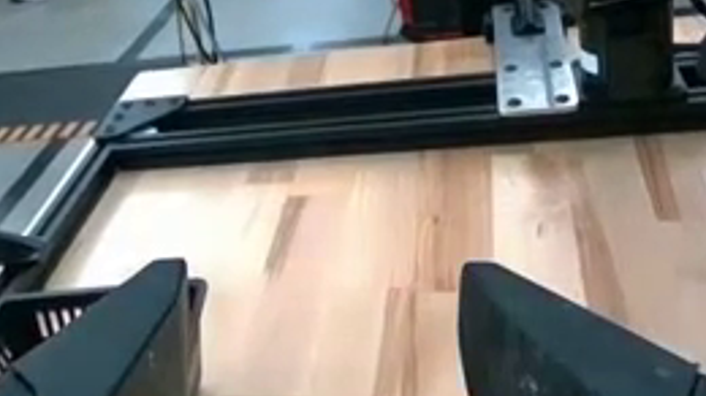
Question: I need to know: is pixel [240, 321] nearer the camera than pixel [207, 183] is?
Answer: yes

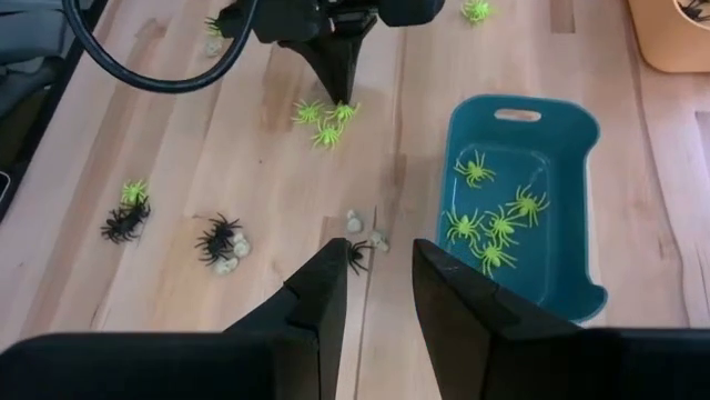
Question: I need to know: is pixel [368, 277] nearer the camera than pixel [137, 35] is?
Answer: yes

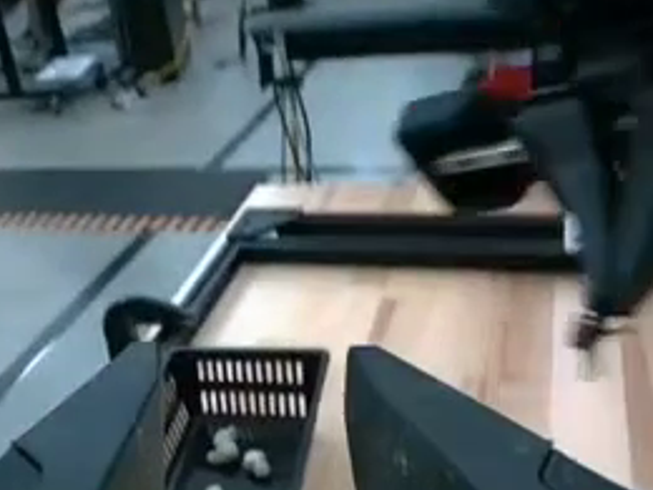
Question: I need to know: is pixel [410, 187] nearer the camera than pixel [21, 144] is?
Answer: yes

